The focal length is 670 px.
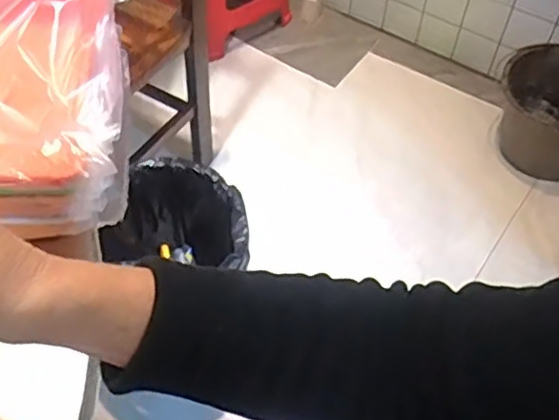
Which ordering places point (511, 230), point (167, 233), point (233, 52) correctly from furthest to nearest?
point (233, 52) → point (511, 230) → point (167, 233)

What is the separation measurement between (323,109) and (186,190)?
2.030 feet

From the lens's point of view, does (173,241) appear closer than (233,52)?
Yes

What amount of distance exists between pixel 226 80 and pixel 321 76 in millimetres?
239

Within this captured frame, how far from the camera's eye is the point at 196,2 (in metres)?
1.13

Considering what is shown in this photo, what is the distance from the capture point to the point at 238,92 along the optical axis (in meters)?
1.64

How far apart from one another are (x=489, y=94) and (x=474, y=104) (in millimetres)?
59

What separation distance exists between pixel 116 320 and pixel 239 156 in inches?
48.23

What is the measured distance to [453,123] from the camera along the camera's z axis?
1.55 m

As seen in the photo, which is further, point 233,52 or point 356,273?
point 233,52

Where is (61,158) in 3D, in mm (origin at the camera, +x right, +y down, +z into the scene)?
(-132, -31, 398)

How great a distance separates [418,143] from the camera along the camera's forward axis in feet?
4.93

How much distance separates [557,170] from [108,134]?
127.9 cm

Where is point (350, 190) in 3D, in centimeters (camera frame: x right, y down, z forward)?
(15.6, -4.3, 148.3)

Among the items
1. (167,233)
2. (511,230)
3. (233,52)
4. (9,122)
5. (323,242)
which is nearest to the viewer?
(9,122)

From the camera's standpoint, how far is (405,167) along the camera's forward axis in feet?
4.85

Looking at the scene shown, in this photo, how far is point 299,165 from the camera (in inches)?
59.48

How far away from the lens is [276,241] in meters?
1.52

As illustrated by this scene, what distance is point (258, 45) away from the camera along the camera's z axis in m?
1.69

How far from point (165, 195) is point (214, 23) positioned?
656 mm

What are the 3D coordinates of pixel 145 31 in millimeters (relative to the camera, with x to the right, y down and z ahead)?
(-228, -302, 1119)

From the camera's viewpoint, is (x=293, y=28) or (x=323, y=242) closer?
(x=323, y=242)

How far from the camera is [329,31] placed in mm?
1812
